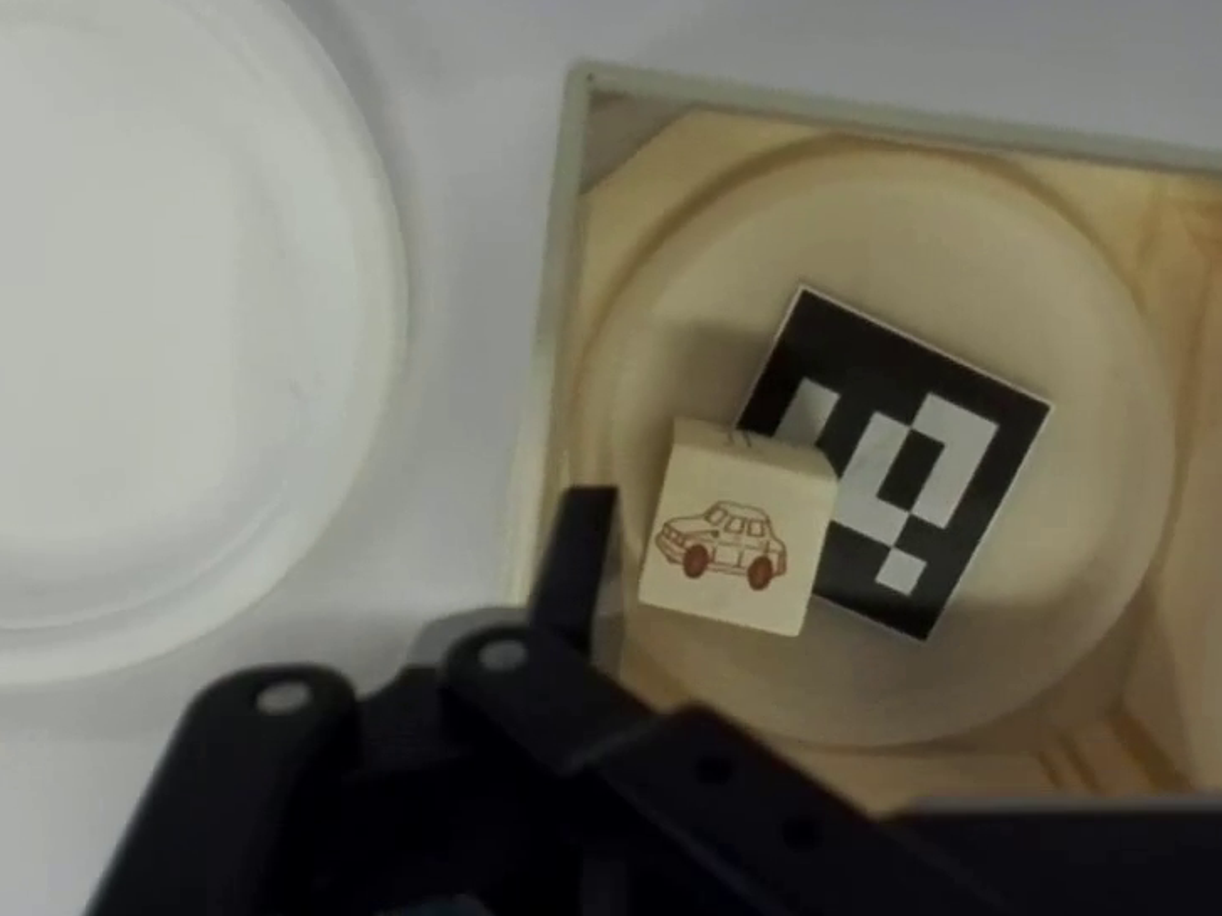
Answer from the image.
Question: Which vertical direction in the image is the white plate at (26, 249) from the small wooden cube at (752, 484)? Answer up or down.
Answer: up

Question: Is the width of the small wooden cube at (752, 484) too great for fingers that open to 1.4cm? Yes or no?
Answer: Yes

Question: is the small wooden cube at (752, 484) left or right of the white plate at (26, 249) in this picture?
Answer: right

